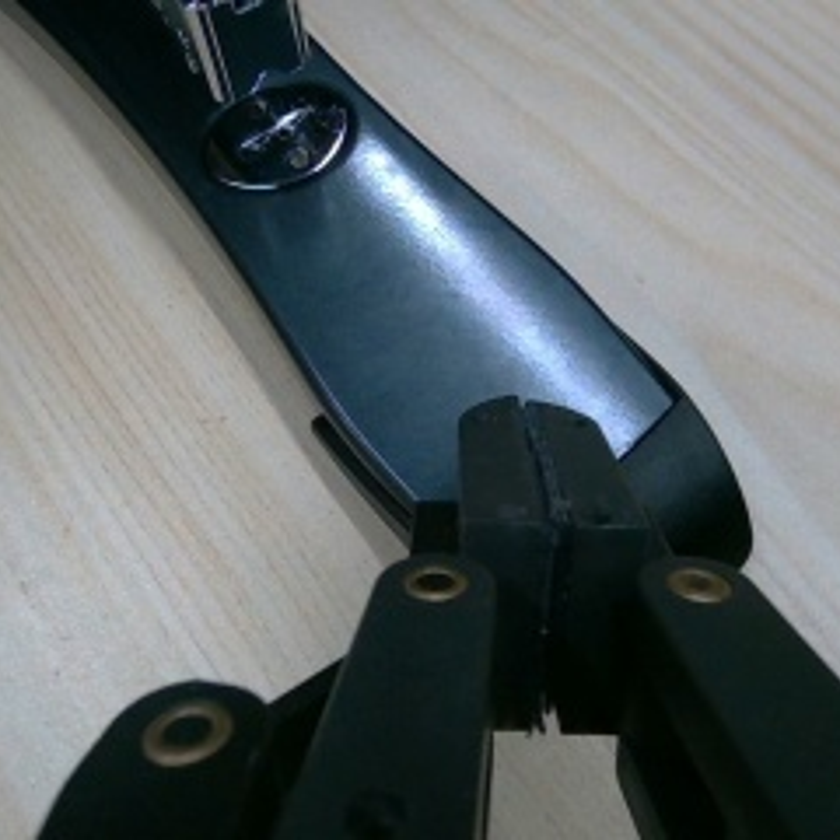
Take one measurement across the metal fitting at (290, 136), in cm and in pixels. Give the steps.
True size ≈ 2.5 cm
Edge pixels: (211, 136), (348, 136)
Size in pixels = 348 - 211 = 137 px
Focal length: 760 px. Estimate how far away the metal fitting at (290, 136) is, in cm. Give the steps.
Depth = focal length · true size / size in pixels = 760 · 2.5 / 137 = 13.9 cm
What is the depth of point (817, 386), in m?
0.14
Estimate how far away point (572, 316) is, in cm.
12.5
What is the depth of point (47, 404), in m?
0.13
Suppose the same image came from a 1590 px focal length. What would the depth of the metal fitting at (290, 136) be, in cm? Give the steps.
Depth = focal length · true size / size in pixels = 1590 · 2.5 / 137 = 29.0 cm
